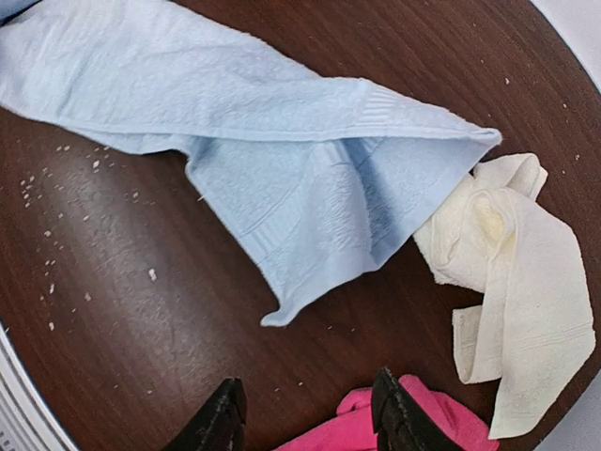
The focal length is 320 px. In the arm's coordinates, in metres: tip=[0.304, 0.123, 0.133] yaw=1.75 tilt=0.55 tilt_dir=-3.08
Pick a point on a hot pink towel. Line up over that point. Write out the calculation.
Hot pink towel: at (347, 432)
Spot straight below the gripper: (296, 326)
Error right in the image ≈ 0.034 m
Error up in the image ≈ -0.077 m
Image right, in the arm's axes = (cos(yaw), sin(yaw)) = (cos(1.75), sin(1.75)) = (-0.178, 0.984)
Image up, in the arm's axes = (-sin(yaw), cos(yaw)) = (-0.984, -0.178)
Move = error right * image right + error up * image up = 0.034 * (-0.178, 0.984) + (-0.077) * (-0.984, -0.178) = (0.070, 0.047) m
Goal = tip + move = (0.304, 0.123) + (0.070, 0.047) = (0.374, 0.170) m
Length of the move = sqrt(0.070^2 + 0.047^2) = 0.084 m
Lined up before the move (within 0.02 m)? 0.084 >= 0.02, so no
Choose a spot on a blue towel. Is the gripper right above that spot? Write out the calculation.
Blue towel: at (322, 171)
Spot straight below the gripper: (296, 326)
Error right in the image ≈ 0.014 m
Error up in the image ≈ 0.096 m
Image right, in the arm's axes = (cos(yaw), sin(yaw)) = (cos(1.75), sin(1.75)) = (-0.178, 0.984)
Image up, in the arm's axes = (-sin(yaw), cos(yaw)) = (-0.984, -0.178)
Move = error right * image right + error up * image up = 0.014 * (-0.178, 0.984) + 0.096 * (-0.984, -0.178) = (-0.097, -0.003) m
Goal = tip + move = (0.304, 0.123) + (-0.097, -0.003) = (0.207, 0.120) m
Length of the move = sqrt((-0.097)^2 + (-0.003)^2) = 0.097 m
Lined up (within 0.02 m)? 0.097 >= 0.02, so no
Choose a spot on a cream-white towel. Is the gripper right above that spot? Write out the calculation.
Cream-white towel: at (491, 243)
Spot straight below the gripper: (296, 326)
Error right in the image ≈ 0.129 m
Error up in the image ≈ 0.053 m
Image right, in the arm's axes = (cos(yaw), sin(yaw)) = (cos(1.75), sin(1.75)) = (-0.178, 0.984)
Image up, in the arm's axes = (-sin(yaw), cos(yaw)) = (-0.984, -0.178)
Move = error right * image right + error up * image up = 0.129 * (-0.178, 0.984) + 0.053 * (-0.984, -0.178) = (-0.075, 0.118) m
Goal = tip + move = (0.304, 0.123) + (-0.075, 0.118) = (0.229, 0.241) m
Length of the move = sqrt((-0.075)^2 + 0.118^2) = 0.140 m
Lined up (within 0.02 m)? 0.140 >= 0.02, so no
